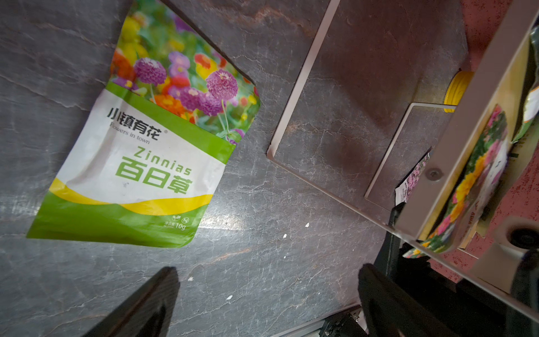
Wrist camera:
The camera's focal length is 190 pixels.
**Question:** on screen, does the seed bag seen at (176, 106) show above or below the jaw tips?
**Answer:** above

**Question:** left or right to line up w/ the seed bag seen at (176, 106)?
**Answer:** left

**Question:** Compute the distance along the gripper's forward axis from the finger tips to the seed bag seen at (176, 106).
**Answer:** ~9.7 cm

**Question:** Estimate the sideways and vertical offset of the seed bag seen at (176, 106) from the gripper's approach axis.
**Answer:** left: 7.4 cm / up: 6.0 cm

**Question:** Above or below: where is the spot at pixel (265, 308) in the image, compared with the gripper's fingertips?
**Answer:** below

